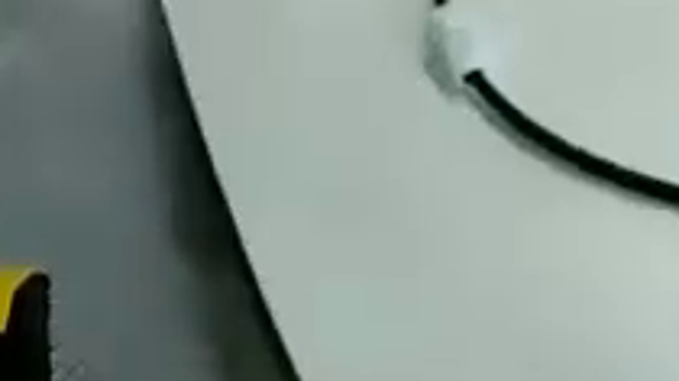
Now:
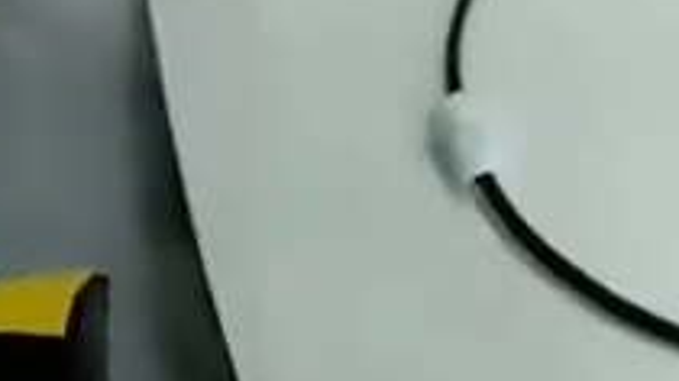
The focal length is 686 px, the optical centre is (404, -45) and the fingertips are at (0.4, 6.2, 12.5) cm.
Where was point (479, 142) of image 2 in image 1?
[467, 46]
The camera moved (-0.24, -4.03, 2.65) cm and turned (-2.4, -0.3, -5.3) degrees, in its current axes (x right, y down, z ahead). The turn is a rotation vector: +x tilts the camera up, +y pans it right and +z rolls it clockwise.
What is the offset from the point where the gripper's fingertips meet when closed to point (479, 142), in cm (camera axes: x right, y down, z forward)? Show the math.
Match in image 1: (467, 46)
Lens distortion: small
Without the rotation = (467, 46) rotated by (2.4, 0.3, 5.3) degrees = (463, 23)
Shift in y = 23 - 142 = -119 px
Pixels from centre = 23 - (-45) = 68 px
Depth = (focal length * move down - pixels from centre * move ahead) / shift = (686 * (-4.03) - 68 * 2.65) / (-119) = (-2764.58 - 180.2) / (-119) = -2944.78 / (-119) = 24.7 cm
Right of the camera: about 2.8 cm
Down from the camera: about 7.0 cm
From the fingertips = (right, down, depth) - fingertips = (2.8, 7.0, 24.7) - (0.4, 6.2, 12.5) = (2.4, 0.8, 12.2) cm
Between the fingers? no
